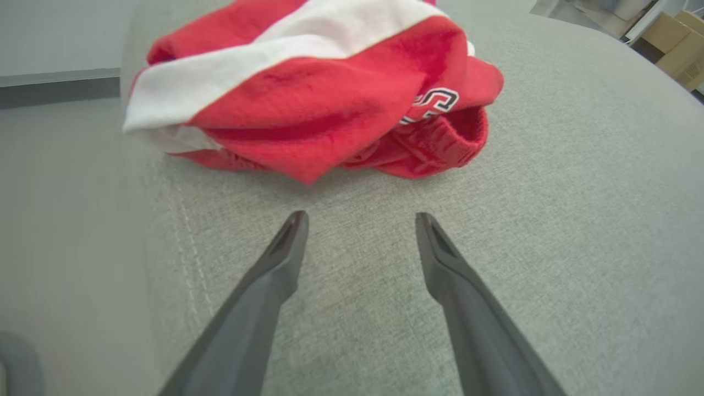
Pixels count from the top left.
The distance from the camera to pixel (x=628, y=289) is 147 mm.
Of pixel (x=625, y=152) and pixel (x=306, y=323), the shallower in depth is pixel (x=306, y=323).
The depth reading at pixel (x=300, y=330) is 117 mm.
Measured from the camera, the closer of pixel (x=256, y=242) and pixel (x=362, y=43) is pixel (x=362, y=43).
